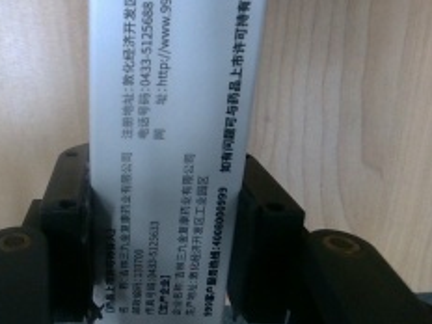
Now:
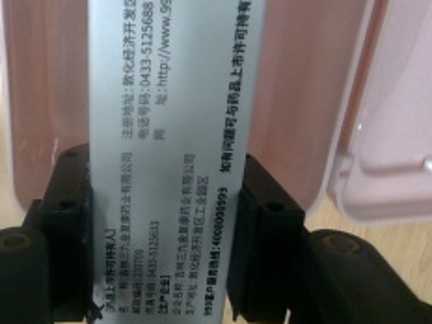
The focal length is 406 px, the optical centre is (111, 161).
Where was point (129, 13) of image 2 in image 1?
moved
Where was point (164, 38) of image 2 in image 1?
moved
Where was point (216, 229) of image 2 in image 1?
moved
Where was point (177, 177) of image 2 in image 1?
moved
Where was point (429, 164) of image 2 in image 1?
out of view
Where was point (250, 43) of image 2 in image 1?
moved
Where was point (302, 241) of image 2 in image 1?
on the gripper
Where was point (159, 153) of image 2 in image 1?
moved
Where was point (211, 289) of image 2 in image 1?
on the gripper
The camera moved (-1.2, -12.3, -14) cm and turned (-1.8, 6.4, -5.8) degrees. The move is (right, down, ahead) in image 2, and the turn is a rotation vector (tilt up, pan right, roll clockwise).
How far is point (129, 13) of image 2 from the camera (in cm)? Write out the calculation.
Match in image 1: it moved, so can't triangulate
Depth ≈ 7.1 cm
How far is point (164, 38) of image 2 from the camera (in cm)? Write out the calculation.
Match in image 1: it moved, so can't triangulate
Depth ≈ 7.2 cm
